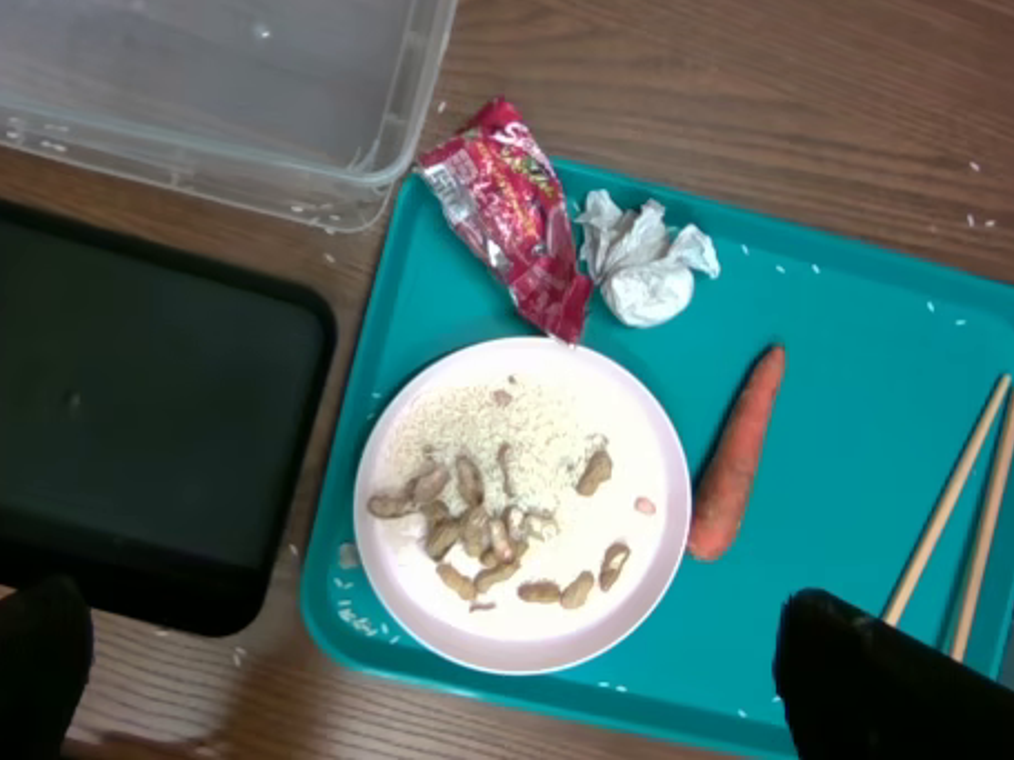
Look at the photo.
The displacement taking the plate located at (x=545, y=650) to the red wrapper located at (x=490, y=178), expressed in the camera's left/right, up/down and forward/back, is 33 mm left, 259 mm up and 20 mm back.
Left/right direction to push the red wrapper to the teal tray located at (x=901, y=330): right.
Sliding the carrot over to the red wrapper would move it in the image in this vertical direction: up.
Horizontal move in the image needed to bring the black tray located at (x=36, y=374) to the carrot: right.
